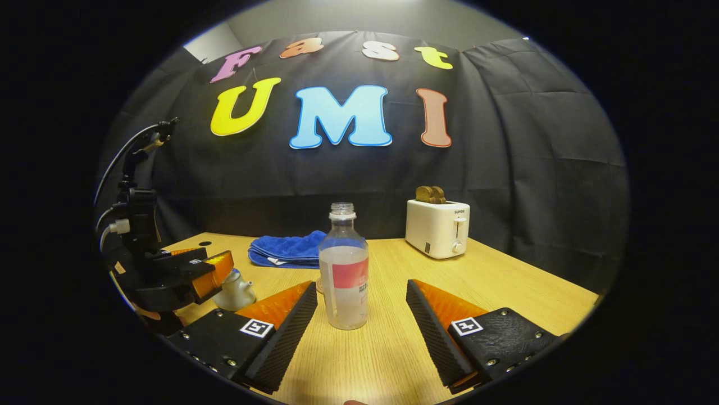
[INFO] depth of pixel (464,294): 0.265 m
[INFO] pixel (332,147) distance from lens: 0.605 m
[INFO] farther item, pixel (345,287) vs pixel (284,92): pixel (284,92)
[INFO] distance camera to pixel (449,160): 0.628 m
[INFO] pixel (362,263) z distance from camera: 0.195 m
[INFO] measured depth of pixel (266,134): 0.584 m
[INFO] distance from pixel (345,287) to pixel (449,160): 0.653 m
